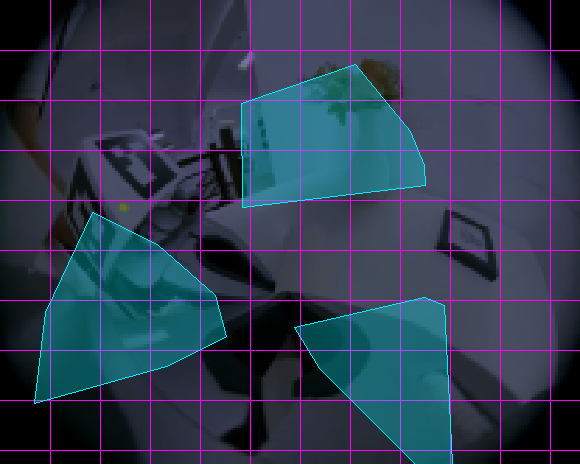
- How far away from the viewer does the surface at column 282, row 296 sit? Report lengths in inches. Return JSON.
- {"value_in": 4.0}
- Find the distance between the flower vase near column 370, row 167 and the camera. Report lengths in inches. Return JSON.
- {"value_in": 9.7}
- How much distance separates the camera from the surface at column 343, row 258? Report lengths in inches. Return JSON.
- {"value_in": 7.1}
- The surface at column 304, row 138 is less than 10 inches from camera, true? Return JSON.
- {"value": false}
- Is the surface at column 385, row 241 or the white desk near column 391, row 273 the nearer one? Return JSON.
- {"value": "white desk near column 391, row 273"}
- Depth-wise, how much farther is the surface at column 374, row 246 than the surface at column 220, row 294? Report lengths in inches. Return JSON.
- {"value_in": 3.8}
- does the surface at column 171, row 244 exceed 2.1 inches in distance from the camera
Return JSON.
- {"value": true}
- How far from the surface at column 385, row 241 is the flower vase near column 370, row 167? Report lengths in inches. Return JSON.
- {"value_in": 6.3}
